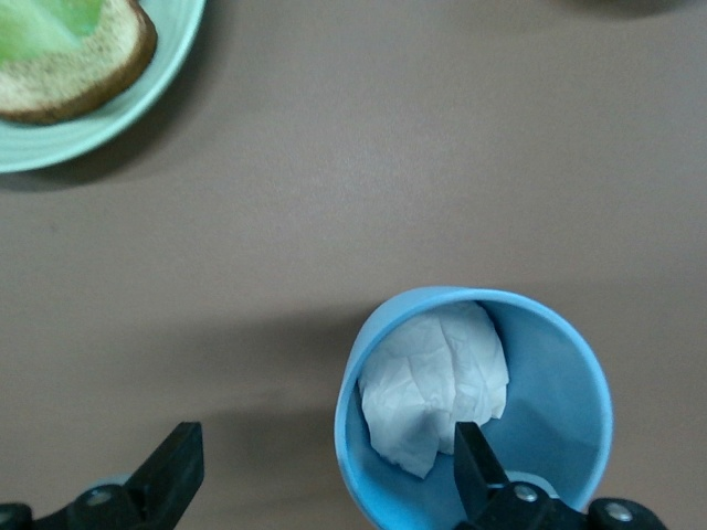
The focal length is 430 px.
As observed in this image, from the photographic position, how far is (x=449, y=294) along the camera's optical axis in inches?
5.29

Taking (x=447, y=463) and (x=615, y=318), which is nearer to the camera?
(x=447, y=463)

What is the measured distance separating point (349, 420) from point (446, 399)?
40 millimetres

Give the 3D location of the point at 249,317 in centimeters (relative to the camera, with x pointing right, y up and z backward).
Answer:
(-5.5, -2.4, -21.9)

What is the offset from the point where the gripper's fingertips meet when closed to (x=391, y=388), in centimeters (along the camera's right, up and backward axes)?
(2.4, 1.5, -0.6)

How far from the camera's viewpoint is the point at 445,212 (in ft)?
0.719

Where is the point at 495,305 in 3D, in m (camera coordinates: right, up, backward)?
(0.054, -0.014, -0.168)

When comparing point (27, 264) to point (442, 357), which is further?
point (27, 264)

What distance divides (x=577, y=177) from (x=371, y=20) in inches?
5.21

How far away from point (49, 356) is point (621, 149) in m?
0.313

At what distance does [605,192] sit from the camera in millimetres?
221

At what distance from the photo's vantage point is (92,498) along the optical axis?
0.337 ft

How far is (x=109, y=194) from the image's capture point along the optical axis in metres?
0.214

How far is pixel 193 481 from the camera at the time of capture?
142mm

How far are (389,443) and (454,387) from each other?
0.111 ft

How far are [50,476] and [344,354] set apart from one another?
164 mm

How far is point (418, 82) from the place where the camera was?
217 mm

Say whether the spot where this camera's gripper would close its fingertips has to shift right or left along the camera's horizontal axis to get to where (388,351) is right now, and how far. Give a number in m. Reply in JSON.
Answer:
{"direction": "right", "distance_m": 0.023}

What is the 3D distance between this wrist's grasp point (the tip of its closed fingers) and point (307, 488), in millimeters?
80

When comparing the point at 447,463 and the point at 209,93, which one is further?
the point at 209,93

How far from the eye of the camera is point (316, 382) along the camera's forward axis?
22.1 centimetres

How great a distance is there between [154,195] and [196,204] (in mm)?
22

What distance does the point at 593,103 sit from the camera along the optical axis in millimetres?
219

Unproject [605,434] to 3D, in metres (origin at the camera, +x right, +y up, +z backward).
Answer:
(0.071, -0.047, -0.122)

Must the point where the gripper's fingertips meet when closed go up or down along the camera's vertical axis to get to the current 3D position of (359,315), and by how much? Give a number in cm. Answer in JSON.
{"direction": "up", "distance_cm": 3.9}
